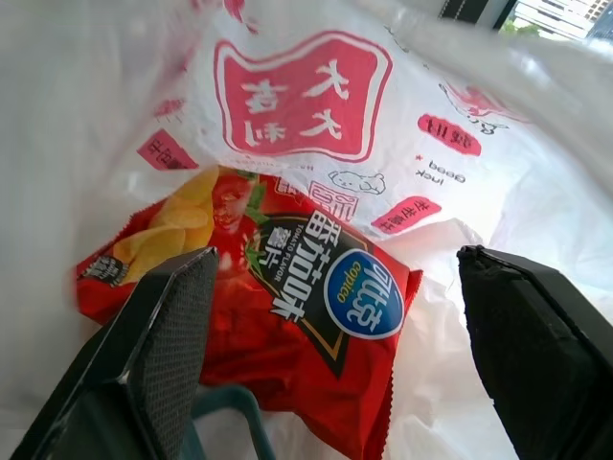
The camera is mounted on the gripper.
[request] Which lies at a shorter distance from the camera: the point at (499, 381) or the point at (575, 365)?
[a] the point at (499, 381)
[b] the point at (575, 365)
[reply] b
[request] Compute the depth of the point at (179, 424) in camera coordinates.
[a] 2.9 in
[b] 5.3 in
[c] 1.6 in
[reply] a
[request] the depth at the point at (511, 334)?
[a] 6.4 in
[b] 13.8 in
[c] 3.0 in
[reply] c
